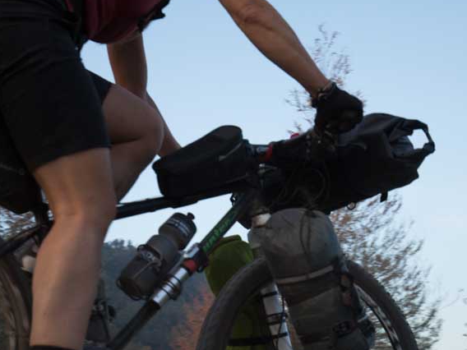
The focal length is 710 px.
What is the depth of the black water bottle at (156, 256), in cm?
270.5
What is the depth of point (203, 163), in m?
2.816
